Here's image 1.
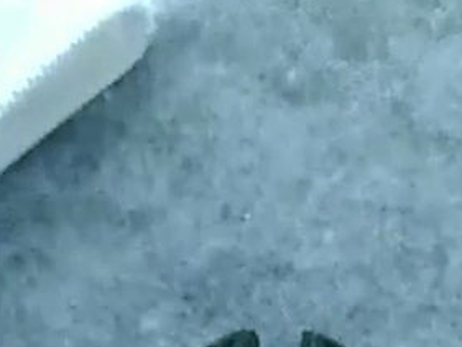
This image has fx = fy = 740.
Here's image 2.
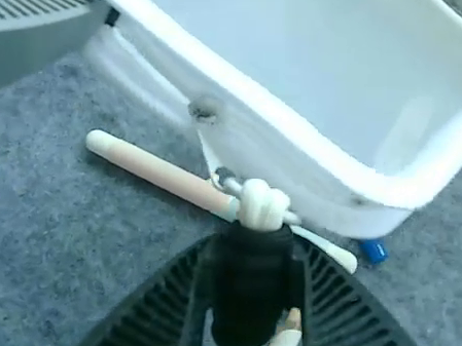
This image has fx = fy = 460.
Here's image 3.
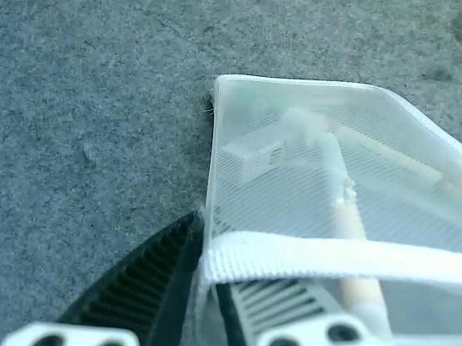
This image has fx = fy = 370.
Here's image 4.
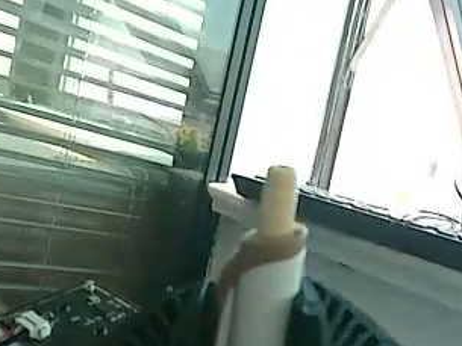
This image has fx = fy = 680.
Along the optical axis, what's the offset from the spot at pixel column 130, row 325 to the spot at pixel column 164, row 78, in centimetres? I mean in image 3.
Around 20.2 cm deeper.
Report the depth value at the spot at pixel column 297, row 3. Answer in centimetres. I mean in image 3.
The camera is 29.4 cm from the spot at pixel column 297, row 3.
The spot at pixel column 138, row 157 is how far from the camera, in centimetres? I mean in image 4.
Roughly 76.8 cm.
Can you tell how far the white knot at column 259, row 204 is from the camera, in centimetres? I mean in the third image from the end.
Maybe 12.0 cm.
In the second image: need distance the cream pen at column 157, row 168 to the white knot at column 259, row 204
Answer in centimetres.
~11.0 cm
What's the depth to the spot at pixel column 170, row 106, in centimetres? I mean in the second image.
It's 15.3 cm away.
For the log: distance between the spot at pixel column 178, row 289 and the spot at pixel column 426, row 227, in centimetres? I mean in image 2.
approx 14.8 cm
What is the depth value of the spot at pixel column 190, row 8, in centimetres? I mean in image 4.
I'd say 76.8 cm.
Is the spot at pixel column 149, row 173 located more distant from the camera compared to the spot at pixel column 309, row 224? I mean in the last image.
Yes.
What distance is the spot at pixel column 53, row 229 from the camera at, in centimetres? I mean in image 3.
I'd estimate 26.2 cm.
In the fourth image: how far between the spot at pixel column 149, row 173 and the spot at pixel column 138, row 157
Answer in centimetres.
About 2.2 cm apart.
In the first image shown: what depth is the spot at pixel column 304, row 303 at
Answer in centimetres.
13.4 cm.
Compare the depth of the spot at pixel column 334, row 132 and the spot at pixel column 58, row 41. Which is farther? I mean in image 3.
It would be the spot at pixel column 58, row 41.
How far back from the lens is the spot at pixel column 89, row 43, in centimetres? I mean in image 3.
The spot at pixel column 89, row 43 sits about 29.2 cm away.
